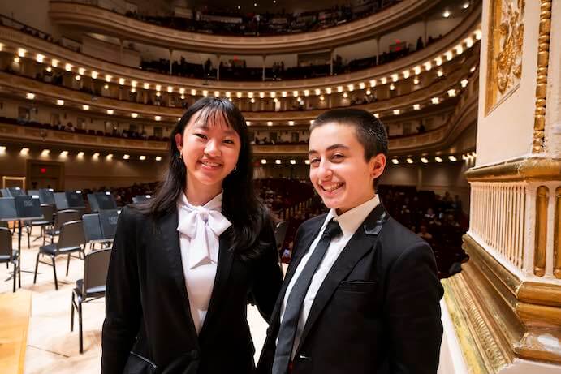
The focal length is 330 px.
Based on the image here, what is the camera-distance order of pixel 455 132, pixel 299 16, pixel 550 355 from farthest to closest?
pixel 299 16
pixel 455 132
pixel 550 355

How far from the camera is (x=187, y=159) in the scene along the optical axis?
139cm

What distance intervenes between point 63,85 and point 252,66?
1397cm

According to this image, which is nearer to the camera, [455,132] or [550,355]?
[550,355]

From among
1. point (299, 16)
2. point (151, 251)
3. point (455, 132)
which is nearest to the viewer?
point (151, 251)

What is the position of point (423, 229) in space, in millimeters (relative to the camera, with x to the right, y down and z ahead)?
(2716, 818, 6340)

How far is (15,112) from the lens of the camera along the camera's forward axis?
17828 mm

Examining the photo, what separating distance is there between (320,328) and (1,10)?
24215 millimetres

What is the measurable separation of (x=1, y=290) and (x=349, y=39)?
872 inches

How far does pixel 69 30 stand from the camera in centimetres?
2109

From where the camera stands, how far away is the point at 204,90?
24.1 m

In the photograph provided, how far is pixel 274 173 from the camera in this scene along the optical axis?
26.9 meters

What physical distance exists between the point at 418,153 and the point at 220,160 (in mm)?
18846

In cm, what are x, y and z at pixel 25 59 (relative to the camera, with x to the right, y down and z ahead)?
(-1376, -688, 1800)

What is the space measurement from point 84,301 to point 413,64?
1824 centimetres

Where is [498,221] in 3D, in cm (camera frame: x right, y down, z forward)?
(83, 13, 127)

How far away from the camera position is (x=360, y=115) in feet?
3.64

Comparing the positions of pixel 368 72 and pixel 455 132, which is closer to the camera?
pixel 455 132

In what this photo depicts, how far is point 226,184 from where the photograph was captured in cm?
164

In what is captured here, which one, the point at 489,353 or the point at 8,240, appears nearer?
the point at 489,353

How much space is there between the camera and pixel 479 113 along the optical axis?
195cm

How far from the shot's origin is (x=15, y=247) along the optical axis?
7.61m

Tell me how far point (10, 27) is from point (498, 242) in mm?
21174
